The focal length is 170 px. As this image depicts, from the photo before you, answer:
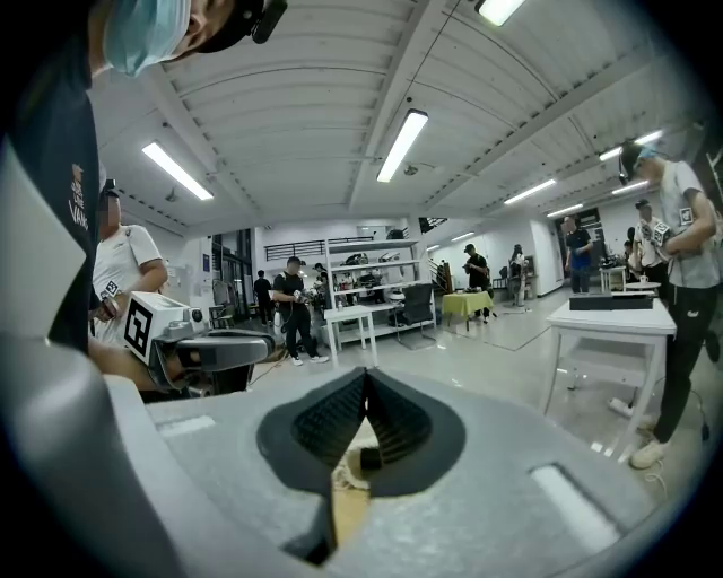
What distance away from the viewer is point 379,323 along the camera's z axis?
357.0 cm

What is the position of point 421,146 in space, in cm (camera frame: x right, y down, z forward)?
(83.1, -203.0, 205.5)

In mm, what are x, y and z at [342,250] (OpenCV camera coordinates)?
(-430, -639, 3191)

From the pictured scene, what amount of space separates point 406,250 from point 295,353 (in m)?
3.308

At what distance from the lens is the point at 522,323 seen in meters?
2.542

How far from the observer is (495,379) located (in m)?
1.368

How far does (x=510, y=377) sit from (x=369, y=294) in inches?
116.39

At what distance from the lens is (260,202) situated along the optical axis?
2.910 metres

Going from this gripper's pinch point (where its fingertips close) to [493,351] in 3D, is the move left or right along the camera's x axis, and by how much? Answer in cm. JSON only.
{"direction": "right", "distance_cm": 175.6}

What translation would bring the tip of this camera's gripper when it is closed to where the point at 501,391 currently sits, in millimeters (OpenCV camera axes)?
(1259, 943, 1072)

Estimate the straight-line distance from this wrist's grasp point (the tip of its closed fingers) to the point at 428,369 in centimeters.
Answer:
220.6

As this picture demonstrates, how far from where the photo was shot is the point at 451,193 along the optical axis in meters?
3.275

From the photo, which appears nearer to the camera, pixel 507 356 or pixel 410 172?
pixel 507 356

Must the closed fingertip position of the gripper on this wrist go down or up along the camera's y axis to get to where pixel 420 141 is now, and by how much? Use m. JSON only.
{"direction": "up", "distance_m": 2.076}

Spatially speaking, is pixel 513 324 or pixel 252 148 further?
pixel 513 324

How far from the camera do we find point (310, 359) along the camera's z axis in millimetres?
2633

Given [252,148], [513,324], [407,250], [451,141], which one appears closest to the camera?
[252,148]

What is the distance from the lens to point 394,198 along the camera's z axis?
3688 millimetres

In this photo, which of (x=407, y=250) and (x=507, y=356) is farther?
(x=407, y=250)

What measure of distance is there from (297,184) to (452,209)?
3996 mm

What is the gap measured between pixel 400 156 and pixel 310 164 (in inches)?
53.67

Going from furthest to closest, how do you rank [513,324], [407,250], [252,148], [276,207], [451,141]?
[407,250] > [276,207] > [513,324] > [451,141] > [252,148]

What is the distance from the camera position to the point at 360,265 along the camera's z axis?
303.3 cm

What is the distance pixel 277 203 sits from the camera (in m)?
3.116

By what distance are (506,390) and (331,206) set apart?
4224 mm

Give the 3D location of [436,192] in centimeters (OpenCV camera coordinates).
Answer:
(167.4, -215.1, 358.6)

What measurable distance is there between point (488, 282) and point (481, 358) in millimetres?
2020
